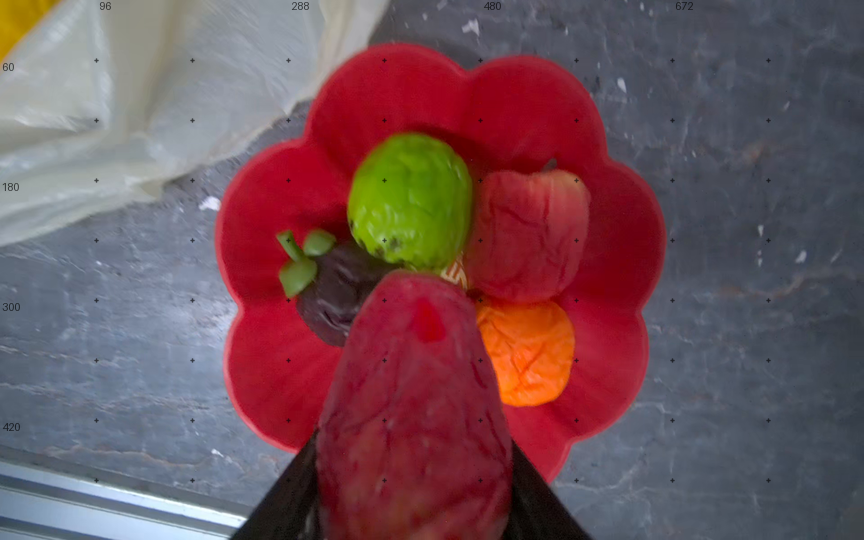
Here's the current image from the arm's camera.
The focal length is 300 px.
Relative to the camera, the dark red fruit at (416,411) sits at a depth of 2.7 inches.
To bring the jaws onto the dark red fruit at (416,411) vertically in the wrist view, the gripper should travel 1.2 inches up.
